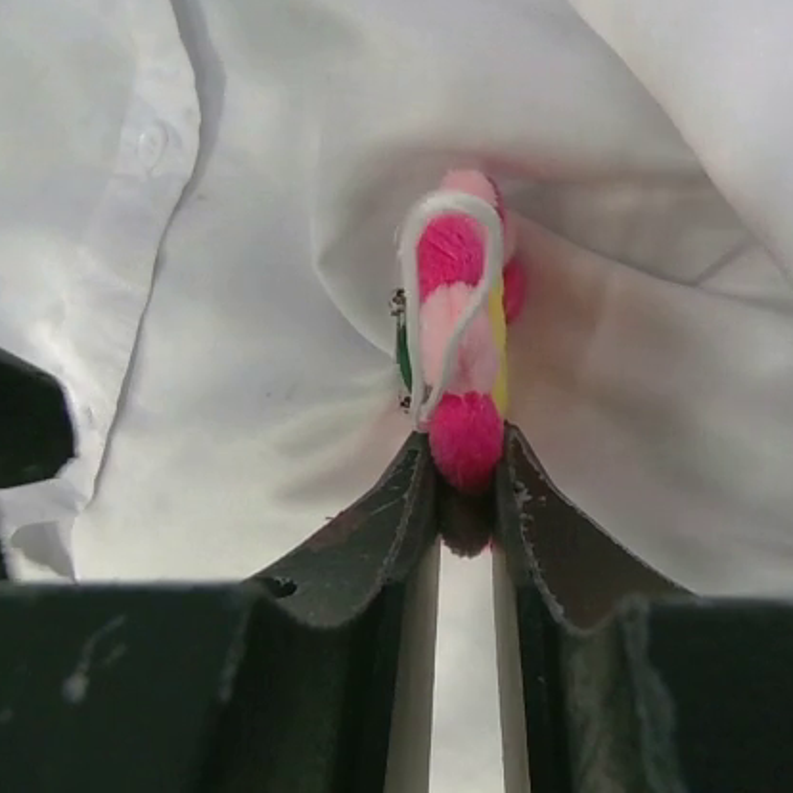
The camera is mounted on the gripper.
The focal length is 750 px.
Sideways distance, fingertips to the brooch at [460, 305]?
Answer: Left: 0.1 cm
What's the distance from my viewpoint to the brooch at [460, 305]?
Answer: 12.6 cm
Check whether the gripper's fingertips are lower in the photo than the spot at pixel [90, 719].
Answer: No
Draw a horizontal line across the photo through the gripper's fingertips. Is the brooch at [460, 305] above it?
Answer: Yes
